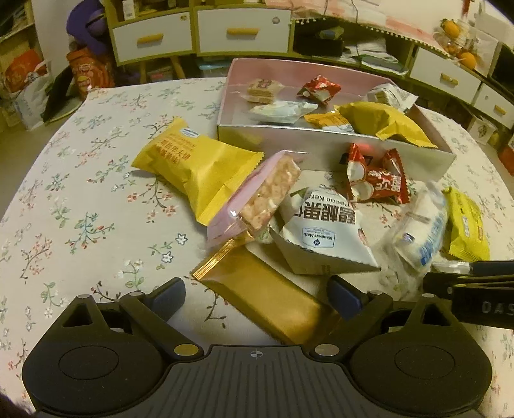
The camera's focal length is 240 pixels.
Q1. To end up at the pink box at (321,141), should the yellow packet at (192,163) be nudged left or right?
A1. right

Q2. the spot where the yellow packet at (192,163) is: what camera-relative move (left/right, up/down, forward/back) gets the red packet at (375,177) there? I need it in centimetres.
A2. left 14.7 centimetres, up 0.6 centimetres, back 1.2 centimetres

Q3. Compared with the pink cereal bar, is the red packet at (375,177) further right or left in the photo?
A3. right

